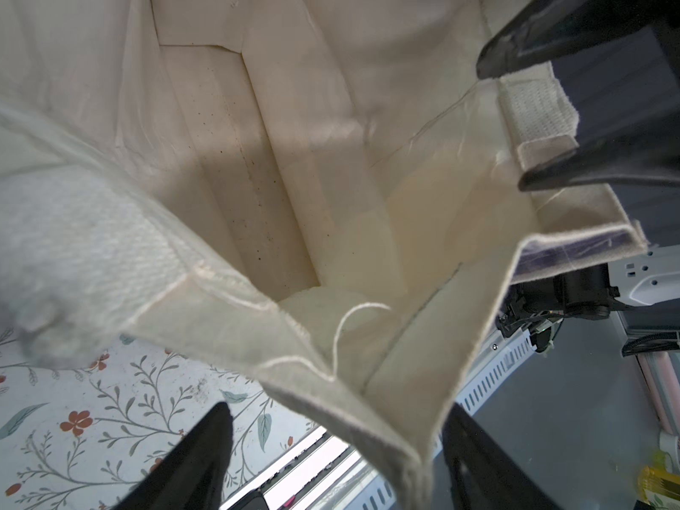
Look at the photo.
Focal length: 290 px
farther from camera (the canvas bag at column 280, row 154 vs the surface at column 474, row 451) ... the canvas bag at column 280, row 154
farther from camera (the surface at column 587, row 366 vs the surface at column 255, row 203) ... the surface at column 587, row 366
farther from camera (the surface at column 57, row 270 vs the surface at column 168, row 407) ... the surface at column 168, row 407
distance between the surface at column 209, row 391 and the canvas bag at column 280, row 154 ... 0.247 m
the surface at column 209, row 391 depth value ... 0.283 m
est. distance the surface at column 587, row 366 to the surface at column 299, row 201 ... 0.657 m
